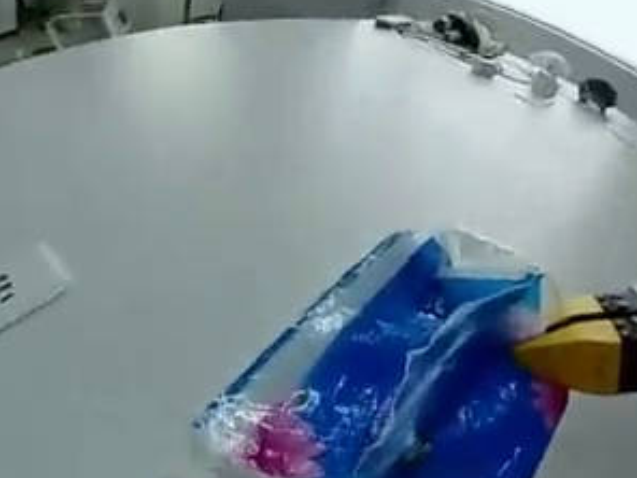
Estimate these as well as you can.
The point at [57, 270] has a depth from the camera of 249 millimeters.
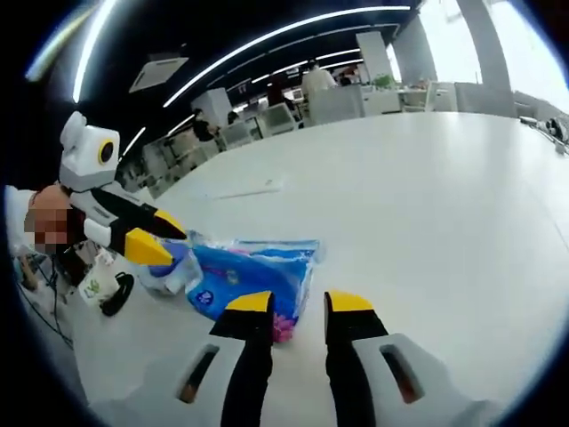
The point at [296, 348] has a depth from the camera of 110 millimeters.
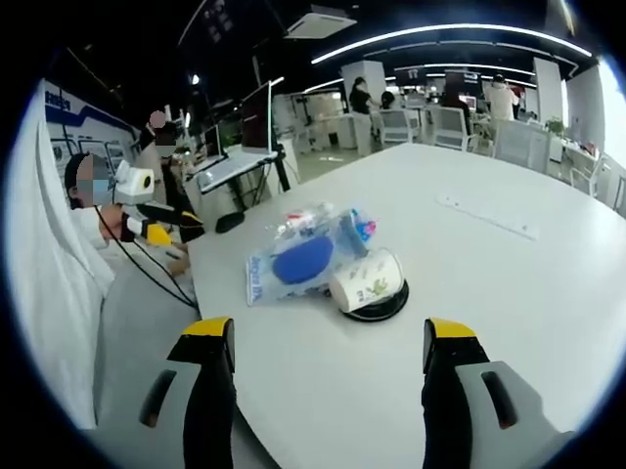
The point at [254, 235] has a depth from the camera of 506 millimeters.
